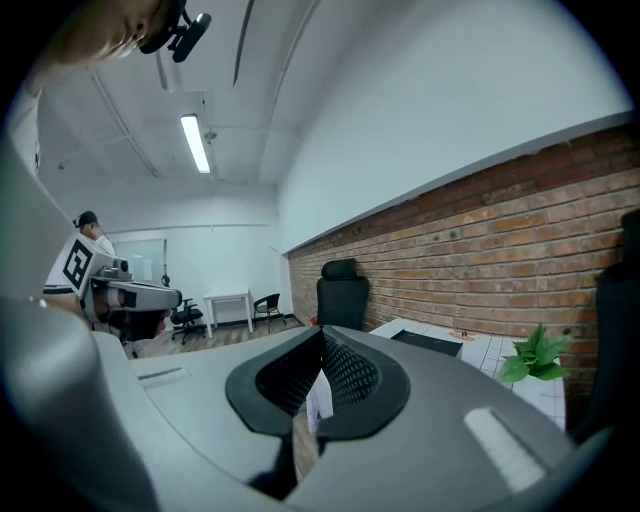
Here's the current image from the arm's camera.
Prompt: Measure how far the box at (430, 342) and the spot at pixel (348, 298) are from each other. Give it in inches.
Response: 27.7 inches

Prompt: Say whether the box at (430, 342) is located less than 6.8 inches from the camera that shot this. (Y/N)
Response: N

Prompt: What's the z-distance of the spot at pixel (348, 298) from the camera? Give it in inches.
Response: 43.0 inches

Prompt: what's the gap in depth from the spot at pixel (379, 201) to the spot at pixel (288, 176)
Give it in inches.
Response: 66.1 inches

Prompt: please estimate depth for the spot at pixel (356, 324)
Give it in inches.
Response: 38.8 inches

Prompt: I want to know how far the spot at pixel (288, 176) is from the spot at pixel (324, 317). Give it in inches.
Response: 90.4 inches

